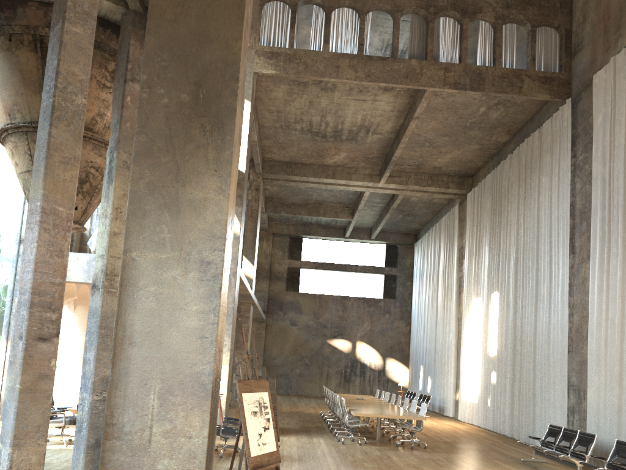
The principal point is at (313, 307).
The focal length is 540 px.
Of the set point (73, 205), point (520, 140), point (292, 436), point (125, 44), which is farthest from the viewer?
point (520, 140)

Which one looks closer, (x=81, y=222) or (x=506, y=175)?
(x=81, y=222)

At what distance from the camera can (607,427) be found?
423 inches

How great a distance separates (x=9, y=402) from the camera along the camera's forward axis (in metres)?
4.92

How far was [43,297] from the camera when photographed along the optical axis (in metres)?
5.02

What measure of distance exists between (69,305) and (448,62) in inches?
472

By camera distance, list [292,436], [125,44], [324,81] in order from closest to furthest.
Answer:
[125,44] → [292,436] → [324,81]

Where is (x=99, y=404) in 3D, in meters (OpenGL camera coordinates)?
(-2.68, -1.22, -6.74)

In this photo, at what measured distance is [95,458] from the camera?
669cm

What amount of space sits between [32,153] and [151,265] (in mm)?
3686

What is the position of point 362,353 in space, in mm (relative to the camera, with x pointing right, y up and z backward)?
(2698, -2503, -29459)

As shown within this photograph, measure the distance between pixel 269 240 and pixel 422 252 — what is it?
27.0 feet

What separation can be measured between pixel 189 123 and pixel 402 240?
24.8 meters

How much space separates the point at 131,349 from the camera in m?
5.68

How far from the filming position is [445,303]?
22605mm

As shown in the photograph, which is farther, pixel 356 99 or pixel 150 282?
pixel 356 99

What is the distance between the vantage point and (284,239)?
1177 inches

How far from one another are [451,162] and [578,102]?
652 centimetres

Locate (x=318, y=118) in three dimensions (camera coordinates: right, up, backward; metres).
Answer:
(0.18, 5.89, -16.74)

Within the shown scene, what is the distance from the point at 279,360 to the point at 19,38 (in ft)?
75.2

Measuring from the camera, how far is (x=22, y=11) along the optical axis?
7.25 metres

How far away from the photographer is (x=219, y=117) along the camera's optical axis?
5975mm

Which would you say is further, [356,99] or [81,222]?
[356,99]
